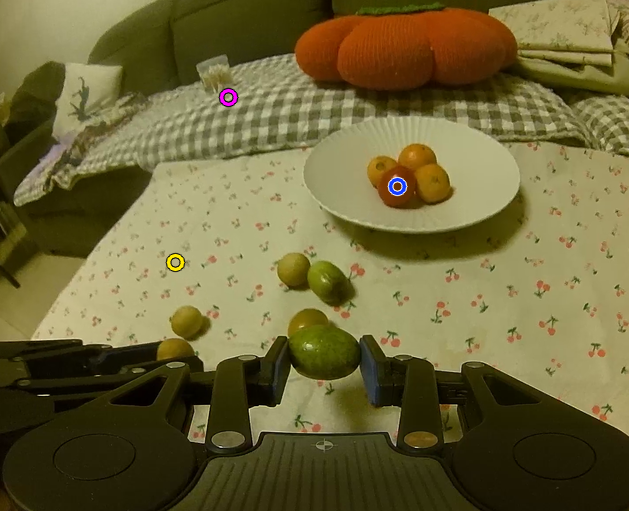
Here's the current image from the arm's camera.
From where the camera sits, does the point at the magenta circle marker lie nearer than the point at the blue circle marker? no
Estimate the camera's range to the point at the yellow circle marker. about 332 mm
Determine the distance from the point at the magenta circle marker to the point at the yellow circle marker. about 340 mm
